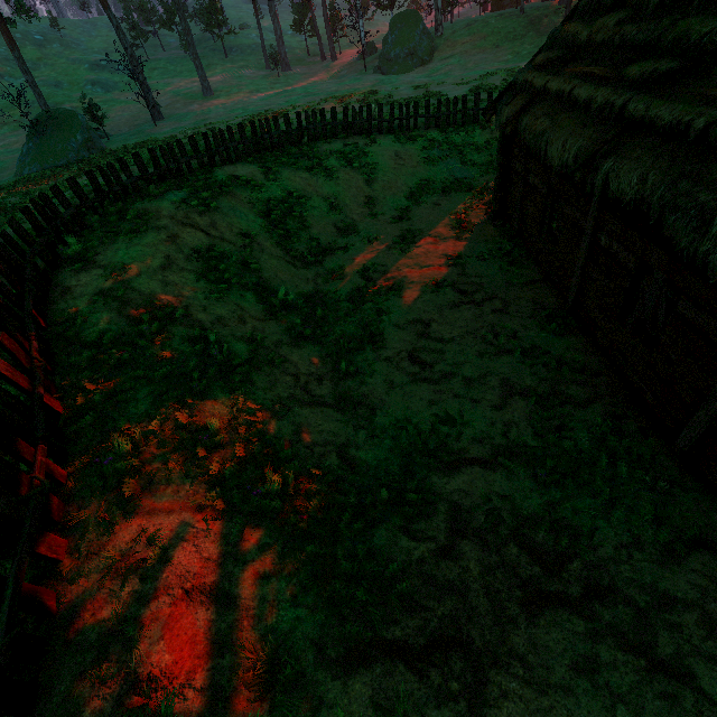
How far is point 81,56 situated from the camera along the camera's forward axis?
59.0 m

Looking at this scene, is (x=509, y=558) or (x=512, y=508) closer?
(x=509, y=558)

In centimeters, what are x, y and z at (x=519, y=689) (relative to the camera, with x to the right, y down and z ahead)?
(169, 349, 378)

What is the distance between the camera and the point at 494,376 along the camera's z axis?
7.47 m

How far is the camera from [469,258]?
11172 mm

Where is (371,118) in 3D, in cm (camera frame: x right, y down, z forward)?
(65, -1216, 1814)

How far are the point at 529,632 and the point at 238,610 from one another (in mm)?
3405

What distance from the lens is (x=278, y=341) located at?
8844 millimetres

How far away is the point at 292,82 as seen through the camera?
49531 mm

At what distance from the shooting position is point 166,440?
5.67 m

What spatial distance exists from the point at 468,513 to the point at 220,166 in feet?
50.2

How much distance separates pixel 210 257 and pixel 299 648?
30.6ft

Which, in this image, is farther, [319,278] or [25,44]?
[25,44]

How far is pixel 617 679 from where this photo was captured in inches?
154

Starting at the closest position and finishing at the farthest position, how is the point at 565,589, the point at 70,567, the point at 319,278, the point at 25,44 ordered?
the point at 70,567
the point at 565,589
the point at 319,278
the point at 25,44

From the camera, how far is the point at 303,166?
1572 centimetres

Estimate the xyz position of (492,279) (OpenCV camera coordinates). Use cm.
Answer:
(377, -223, 1010)

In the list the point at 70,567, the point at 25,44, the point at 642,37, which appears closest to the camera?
the point at 70,567

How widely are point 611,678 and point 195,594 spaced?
15.3 ft

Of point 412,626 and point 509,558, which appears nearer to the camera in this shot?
point 412,626

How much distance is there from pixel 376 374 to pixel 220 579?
4.93 m

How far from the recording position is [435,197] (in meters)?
15.4

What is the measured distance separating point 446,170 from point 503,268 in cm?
945
